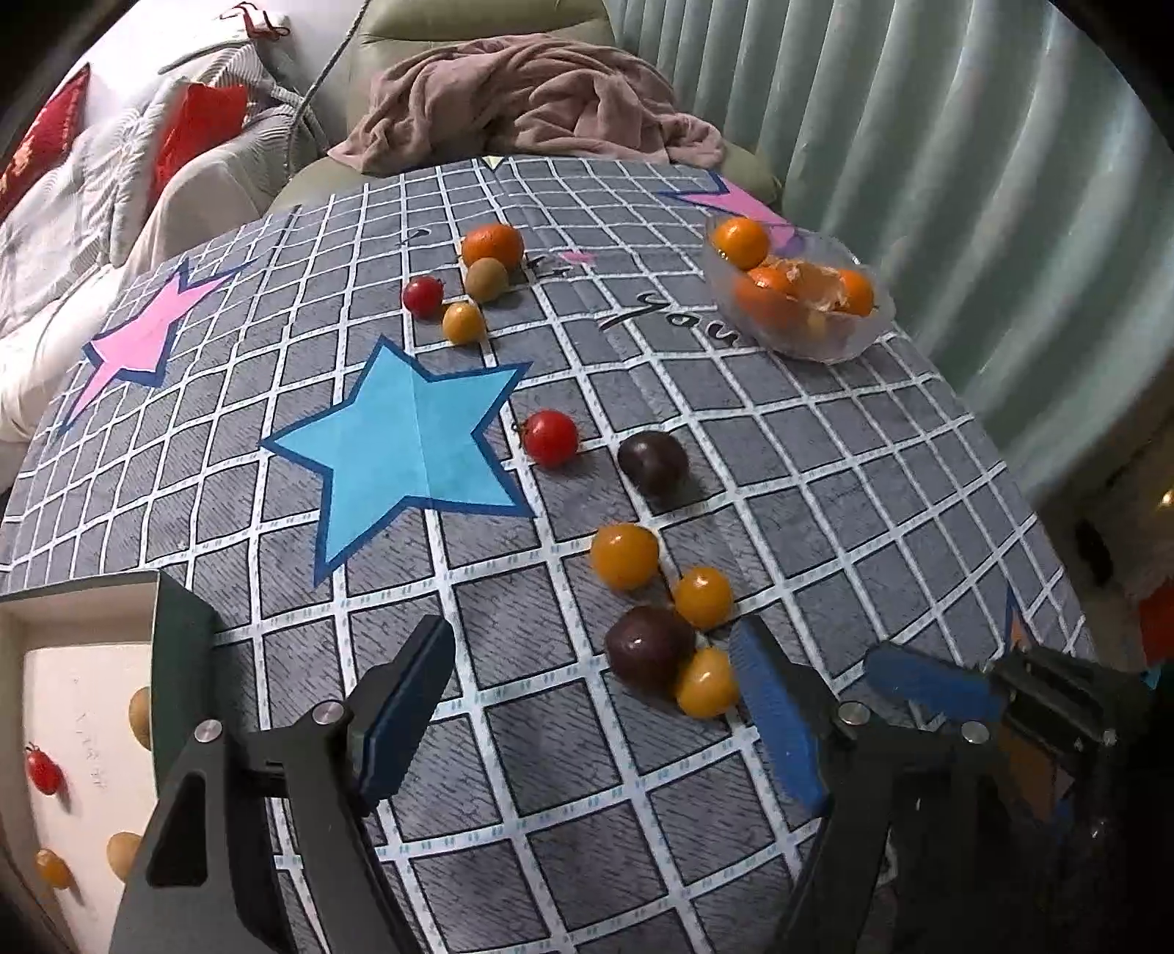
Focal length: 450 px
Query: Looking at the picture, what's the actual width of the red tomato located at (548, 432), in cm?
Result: 2.1 cm
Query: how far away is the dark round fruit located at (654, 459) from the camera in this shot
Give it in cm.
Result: 16.2 cm
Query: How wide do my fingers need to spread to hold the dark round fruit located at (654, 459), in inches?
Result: 1.0 in
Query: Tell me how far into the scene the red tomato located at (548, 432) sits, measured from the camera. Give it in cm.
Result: 16.9 cm
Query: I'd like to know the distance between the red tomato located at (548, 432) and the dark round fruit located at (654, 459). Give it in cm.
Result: 4.1 cm
